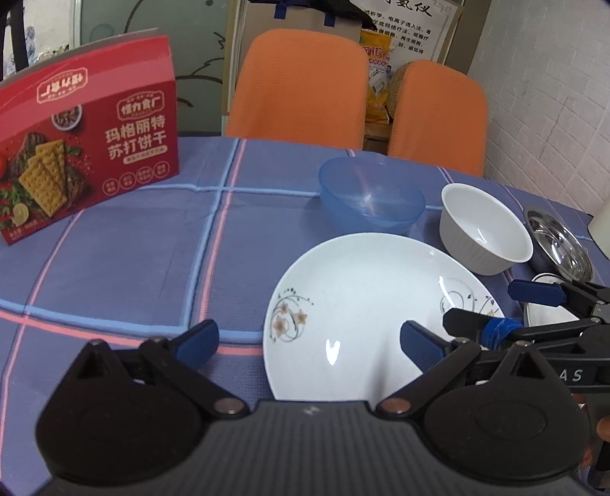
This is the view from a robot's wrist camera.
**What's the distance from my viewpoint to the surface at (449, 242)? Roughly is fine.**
246 mm

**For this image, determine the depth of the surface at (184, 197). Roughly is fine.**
251 mm

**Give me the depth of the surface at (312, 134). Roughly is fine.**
704 mm

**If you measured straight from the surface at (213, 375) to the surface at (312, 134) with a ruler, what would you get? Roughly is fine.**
678 mm

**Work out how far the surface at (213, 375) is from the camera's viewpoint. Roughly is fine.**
149 mm

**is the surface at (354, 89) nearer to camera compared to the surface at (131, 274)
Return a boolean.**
false

